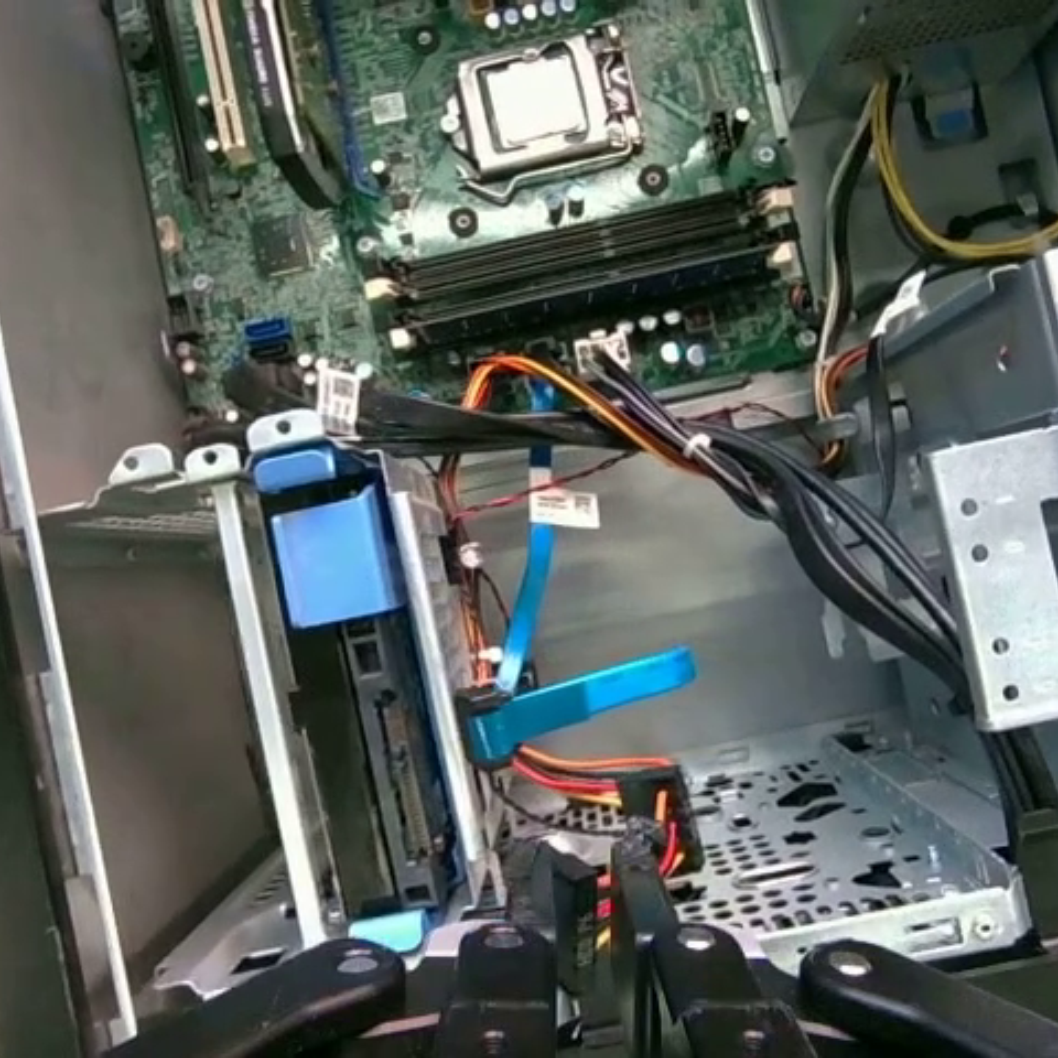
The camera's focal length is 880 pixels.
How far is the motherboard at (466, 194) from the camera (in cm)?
34.1
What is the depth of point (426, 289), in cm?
32.9
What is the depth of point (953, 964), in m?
0.175
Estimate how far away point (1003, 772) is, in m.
0.183
